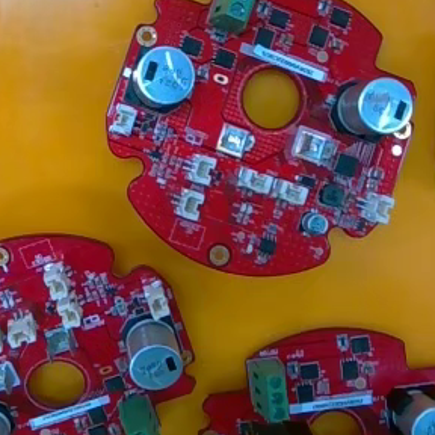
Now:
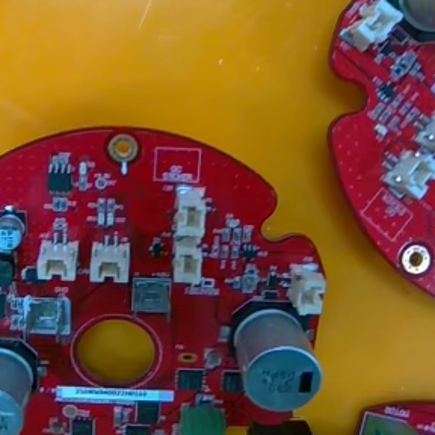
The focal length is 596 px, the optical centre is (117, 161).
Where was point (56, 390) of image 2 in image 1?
[30, 423]
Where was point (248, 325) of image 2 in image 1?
[131, 336]
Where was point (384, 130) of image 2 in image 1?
[164, 181]
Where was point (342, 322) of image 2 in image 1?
[206, 306]
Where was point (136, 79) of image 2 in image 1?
out of view
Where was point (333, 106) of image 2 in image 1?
[136, 168]
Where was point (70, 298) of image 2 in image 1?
[10, 361]
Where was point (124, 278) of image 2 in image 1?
[33, 338]
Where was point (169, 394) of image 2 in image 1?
[106, 398]
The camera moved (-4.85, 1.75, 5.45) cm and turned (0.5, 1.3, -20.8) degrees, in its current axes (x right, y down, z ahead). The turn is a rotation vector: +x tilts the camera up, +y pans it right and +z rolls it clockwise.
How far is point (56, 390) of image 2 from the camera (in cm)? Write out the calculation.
Same point in image 1: (30, 423)
Lens distortion: small
Corrected for the turn = (30, 423) rotated by (-0.5, -1.3, 20.8) degrees = (-73, 380)
Disparity in x = -73 − 56 = -129 px
Pixels from centre = -73 − 117 = -190 px
Depth = (focal length × move right − pixels from centre × move ahead) ÷ disparity = (596 × (-4.85) − (-190) × 5.45) ÷ (-129) = (-2890.6 − (-1035.5)) ÷ (-129) = -1855.1 ÷ (-129) = 14.4 cm
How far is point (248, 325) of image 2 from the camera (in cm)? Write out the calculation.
Same point in image 1: (131, 336)
Lens distortion: small
Corrected for the turn = (131, 336) rotated by (-0.5, -1.3, 20.8) degrees = (54, 333)
Disparity in x = 54 − 248 = -194 px
Pixels from centre = 54 − 117 = -63 px
Depth = (focal length × move right − pixels from centre × move ahead) ÷ disparity = (596 × (-4.85) − (-63) × 5.45) ÷ (-194) = (-2890.6 − (-343.35)) ÷ (-194) = -2547.25 ÷ (-194) = 13.1 cm
